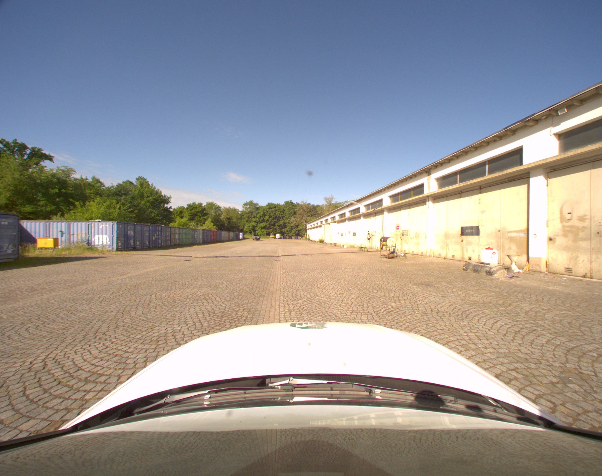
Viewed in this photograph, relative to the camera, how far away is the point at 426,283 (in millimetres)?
6724

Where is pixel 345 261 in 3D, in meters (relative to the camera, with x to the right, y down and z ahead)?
(2.36, 1.41, 13.09)

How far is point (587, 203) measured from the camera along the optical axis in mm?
6956

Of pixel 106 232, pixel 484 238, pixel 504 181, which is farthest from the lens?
pixel 106 232

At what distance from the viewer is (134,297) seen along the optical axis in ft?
18.0

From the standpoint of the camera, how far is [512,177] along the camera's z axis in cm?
925

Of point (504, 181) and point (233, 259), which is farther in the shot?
point (233, 259)

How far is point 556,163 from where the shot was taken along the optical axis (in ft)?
25.1

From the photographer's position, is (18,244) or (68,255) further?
(68,255)

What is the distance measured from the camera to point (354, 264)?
1170 centimetres

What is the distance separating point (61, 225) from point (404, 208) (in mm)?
27783

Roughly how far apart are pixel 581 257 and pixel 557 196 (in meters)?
2.07

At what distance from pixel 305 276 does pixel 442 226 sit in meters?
9.52

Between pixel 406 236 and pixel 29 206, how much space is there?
4963cm

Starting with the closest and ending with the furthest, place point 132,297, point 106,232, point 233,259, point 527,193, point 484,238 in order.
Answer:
point 132,297 < point 527,193 < point 484,238 < point 233,259 < point 106,232

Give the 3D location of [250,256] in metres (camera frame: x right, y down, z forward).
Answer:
(-4.10, 1.49, 16.95)

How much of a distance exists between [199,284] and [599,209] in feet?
40.4

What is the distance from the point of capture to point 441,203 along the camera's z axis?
13.3 meters

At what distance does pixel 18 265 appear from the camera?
36.0 ft

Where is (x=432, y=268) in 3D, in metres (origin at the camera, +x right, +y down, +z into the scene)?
(5.42, 1.34, 9.63)

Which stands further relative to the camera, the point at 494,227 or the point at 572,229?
the point at 494,227

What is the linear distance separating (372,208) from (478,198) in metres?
15.5

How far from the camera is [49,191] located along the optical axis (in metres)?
34.8
